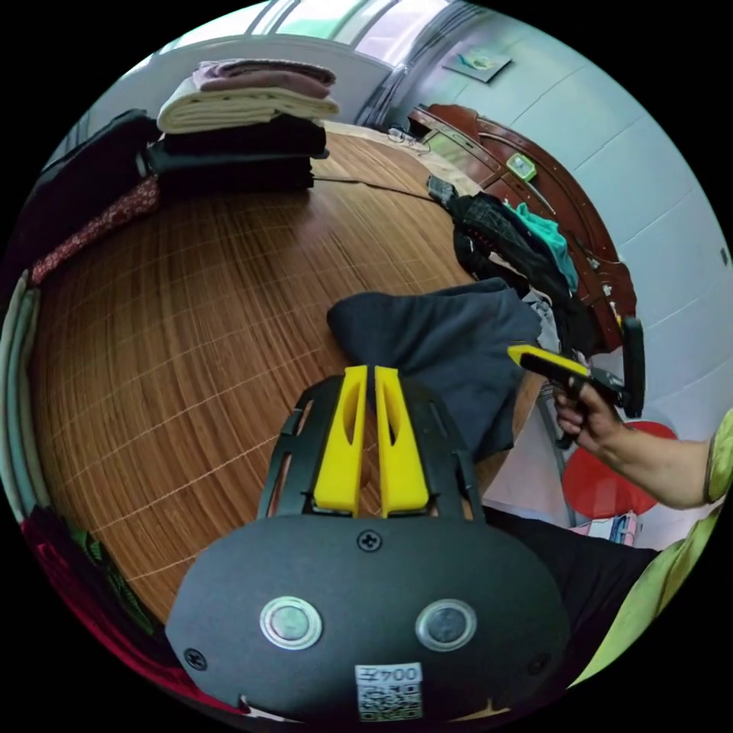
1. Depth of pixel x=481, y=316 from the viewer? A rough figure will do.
The distance from the camera to pixel x=481, y=316 is 43 centimeters.
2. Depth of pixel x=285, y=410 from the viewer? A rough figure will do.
The distance from the camera to pixel x=285, y=410 is 26 centimeters.
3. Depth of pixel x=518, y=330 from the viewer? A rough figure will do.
The distance from the camera to pixel x=518, y=330 is 48 centimeters.
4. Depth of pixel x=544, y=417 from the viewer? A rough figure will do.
The distance from the camera to pixel x=544, y=417 is 175 centimeters.
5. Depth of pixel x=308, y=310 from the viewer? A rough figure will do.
The distance from the camera to pixel x=308, y=310 is 33 centimeters.
